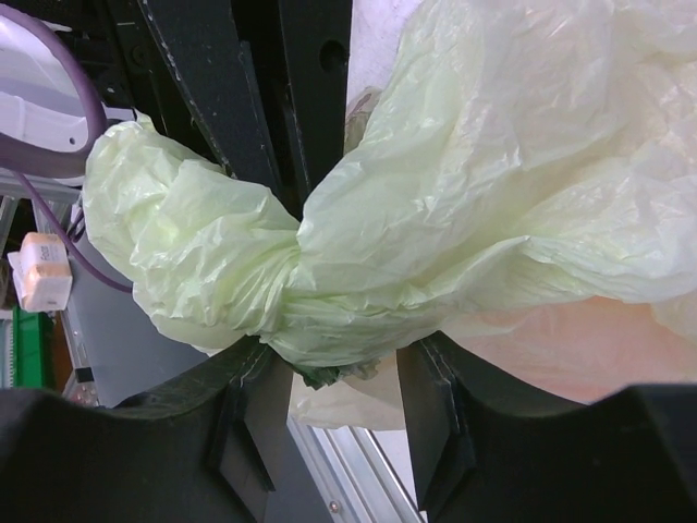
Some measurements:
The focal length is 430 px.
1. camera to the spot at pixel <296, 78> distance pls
10.8 centimeters
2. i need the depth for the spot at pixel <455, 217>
9.0 centimeters
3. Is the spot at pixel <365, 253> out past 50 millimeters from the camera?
yep
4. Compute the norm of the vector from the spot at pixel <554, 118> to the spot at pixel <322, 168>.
5.7 centimeters
